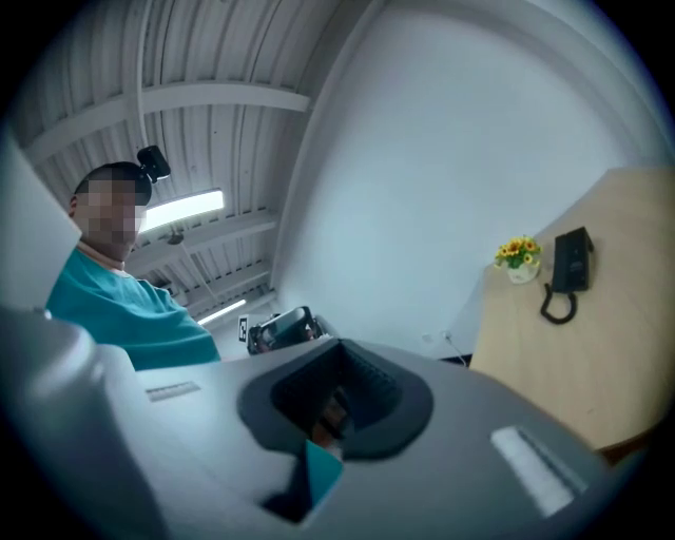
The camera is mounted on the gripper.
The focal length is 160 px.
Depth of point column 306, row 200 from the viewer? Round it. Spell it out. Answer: Five feet.
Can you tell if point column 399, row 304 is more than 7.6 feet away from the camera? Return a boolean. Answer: False
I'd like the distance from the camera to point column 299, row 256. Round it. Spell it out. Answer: Eight feet.
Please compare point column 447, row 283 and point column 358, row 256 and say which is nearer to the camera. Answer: Point column 447, row 283.
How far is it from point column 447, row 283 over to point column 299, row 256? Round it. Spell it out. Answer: Six feet.
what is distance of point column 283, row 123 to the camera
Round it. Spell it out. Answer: Four feet.
